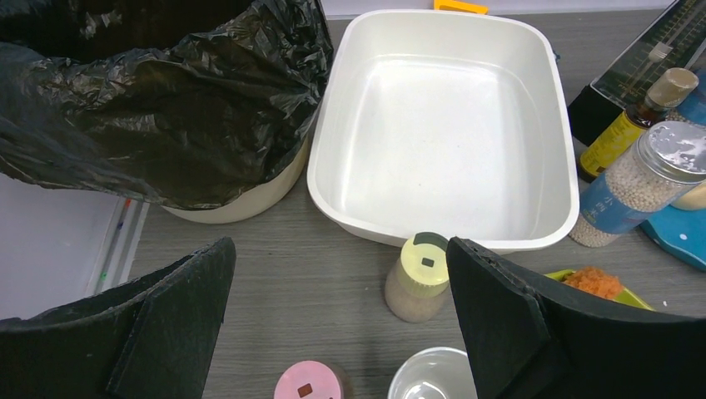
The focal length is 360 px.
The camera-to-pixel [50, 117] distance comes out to 21.1 cm.
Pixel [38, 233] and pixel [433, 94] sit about 51.5 cm from each other.
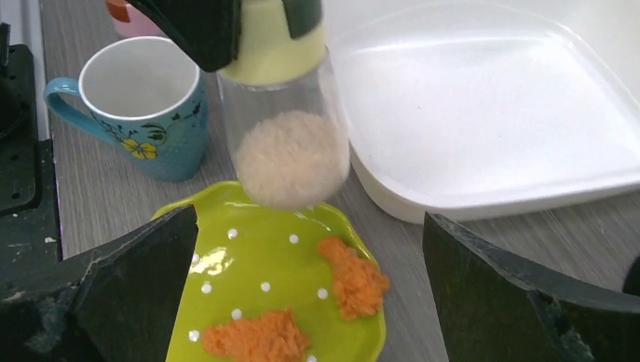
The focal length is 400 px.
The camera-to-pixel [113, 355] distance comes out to 9.1 cm.
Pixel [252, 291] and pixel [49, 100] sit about 20.7 cm from each other.
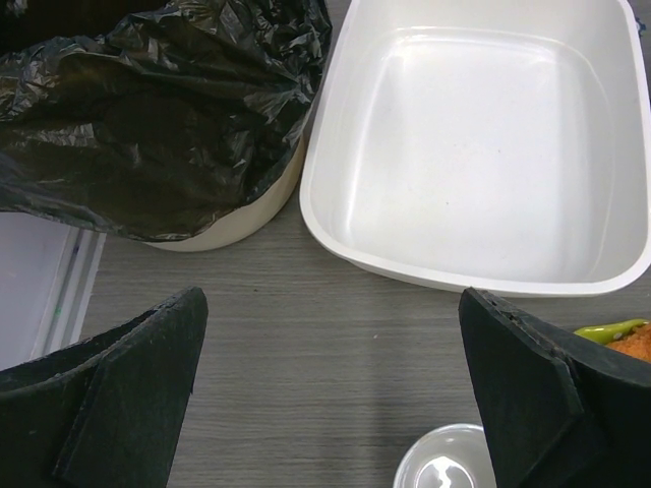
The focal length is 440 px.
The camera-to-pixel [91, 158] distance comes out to 23.8 cm.
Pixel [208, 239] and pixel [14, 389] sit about 33.1 cm from each other.
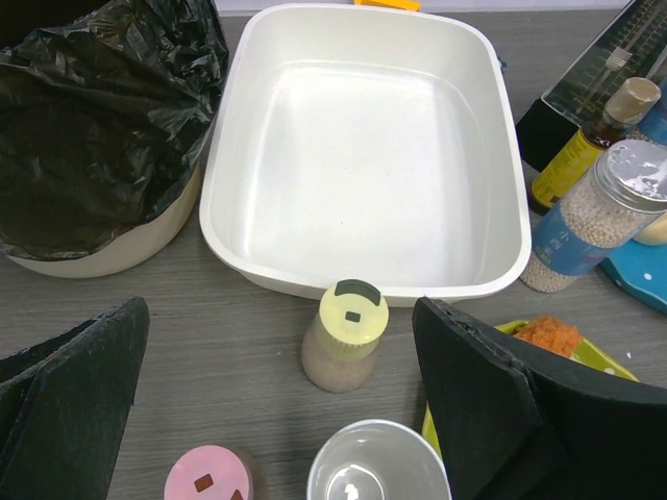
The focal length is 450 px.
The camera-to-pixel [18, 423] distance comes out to 7.1 cm.
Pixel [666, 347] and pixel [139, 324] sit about 47.4 cm from each other.
